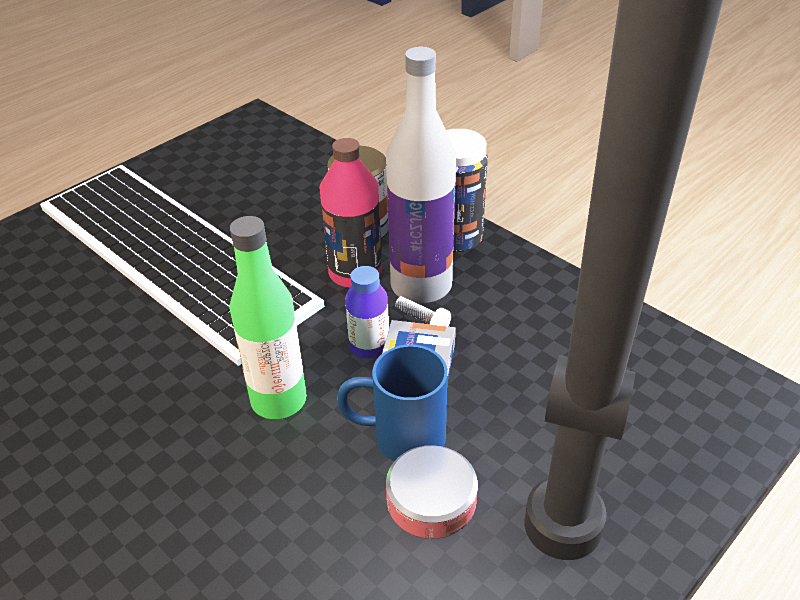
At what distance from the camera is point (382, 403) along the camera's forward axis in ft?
2.519

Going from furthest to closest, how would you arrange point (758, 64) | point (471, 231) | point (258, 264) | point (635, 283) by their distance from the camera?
point (758, 64), point (471, 231), point (258, 264), point (635, 283)

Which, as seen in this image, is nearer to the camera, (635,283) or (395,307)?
(635,283)

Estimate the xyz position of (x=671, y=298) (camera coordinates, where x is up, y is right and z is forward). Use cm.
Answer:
(0.4, 64.1, 194.1)

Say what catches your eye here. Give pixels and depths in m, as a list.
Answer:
- bottle (366, 313): 0.874 m
- mug (403, 414): 0.762 m

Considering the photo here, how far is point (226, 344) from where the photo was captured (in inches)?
36.33

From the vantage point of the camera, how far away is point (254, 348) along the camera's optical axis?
0.789 metres

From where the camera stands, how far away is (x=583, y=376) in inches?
22.63

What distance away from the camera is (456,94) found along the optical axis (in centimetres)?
267.6

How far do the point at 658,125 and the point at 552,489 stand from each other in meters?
0.408

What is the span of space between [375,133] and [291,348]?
5.871 feet

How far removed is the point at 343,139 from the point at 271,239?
21.9 centimetres

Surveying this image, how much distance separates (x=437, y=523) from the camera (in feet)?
2.402

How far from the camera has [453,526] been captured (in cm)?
74.3

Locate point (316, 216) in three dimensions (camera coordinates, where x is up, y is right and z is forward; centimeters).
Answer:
(11.4, -11.4, 111.8)

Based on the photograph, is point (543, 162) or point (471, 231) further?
point (543, 162)

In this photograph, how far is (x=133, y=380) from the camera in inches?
35.61

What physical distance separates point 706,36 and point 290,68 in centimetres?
263.3
